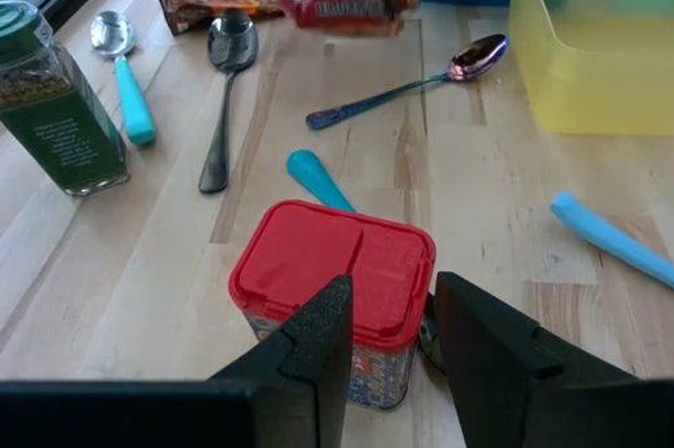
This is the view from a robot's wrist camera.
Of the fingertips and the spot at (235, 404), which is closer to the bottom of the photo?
the spot at (235, 404)
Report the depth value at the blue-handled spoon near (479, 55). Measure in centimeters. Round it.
34 centimetres
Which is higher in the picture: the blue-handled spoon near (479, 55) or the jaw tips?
the blue-handled spoon near (479, 55)
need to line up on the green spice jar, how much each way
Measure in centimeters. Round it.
18 centimetres left, 4 centimetres up
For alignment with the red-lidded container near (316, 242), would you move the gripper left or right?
left
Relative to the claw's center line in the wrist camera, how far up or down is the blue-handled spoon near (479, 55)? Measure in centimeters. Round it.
6 centimetres up
